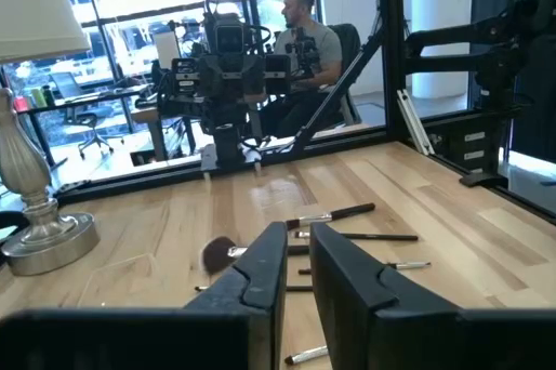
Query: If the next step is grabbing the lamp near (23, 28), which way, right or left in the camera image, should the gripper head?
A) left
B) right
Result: A
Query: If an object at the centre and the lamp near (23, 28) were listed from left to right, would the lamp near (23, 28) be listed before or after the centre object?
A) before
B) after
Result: A
